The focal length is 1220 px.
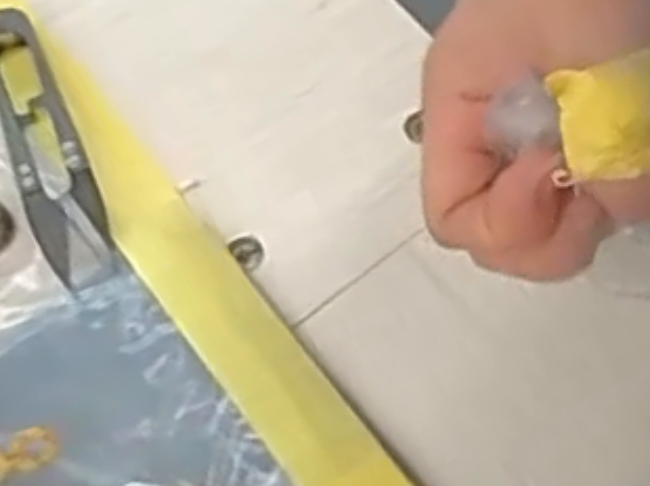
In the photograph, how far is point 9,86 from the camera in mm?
401

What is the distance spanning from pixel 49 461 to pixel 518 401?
0.13 m

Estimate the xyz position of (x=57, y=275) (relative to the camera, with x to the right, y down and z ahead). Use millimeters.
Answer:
(-77, 9, 372)

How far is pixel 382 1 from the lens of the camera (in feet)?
1.31

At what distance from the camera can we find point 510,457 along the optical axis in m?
0.33

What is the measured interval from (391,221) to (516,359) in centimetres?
5.8

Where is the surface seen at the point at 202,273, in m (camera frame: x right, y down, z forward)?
(-0.035, 0.009, 0.364)

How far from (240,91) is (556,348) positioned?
13.4cm

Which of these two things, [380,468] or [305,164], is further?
[305,164]

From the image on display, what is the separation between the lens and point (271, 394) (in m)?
0.34

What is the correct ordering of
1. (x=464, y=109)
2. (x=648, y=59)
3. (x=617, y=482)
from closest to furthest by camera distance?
(x=648, y=59)
(x=464, y=109)
(x=617, y=482)

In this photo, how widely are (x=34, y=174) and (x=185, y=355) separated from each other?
8.1 centimetres

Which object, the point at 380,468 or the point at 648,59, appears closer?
the point at 648,59

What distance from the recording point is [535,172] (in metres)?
0.27

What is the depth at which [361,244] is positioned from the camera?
364mm

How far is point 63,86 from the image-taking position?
0.40 meters

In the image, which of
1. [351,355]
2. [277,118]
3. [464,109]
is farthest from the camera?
[277,118]

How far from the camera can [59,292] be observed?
368mm

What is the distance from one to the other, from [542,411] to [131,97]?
0.547 ft

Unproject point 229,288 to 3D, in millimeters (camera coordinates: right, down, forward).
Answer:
(-27, 13, 361)

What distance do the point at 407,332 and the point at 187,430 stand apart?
6.6cm

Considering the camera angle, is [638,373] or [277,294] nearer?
[638,373]

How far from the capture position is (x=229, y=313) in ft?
1.17
